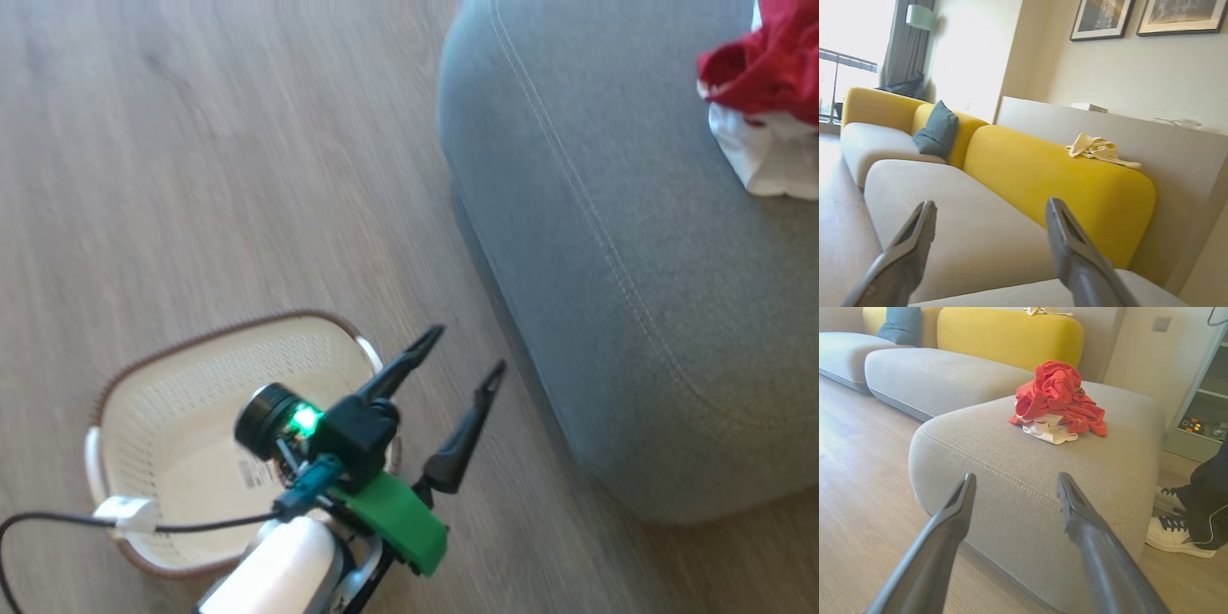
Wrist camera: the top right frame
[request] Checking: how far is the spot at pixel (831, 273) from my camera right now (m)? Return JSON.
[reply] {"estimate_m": 0.948}
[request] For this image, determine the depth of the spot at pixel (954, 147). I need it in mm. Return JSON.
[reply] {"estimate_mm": 1754}
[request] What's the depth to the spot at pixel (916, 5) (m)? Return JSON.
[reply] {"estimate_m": 2.991}
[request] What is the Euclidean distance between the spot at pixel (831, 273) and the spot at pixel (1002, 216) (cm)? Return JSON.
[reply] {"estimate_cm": 69.5}
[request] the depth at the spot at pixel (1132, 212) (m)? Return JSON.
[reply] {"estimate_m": 0.974}
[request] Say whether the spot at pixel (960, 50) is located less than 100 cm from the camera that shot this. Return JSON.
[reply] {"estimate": false}
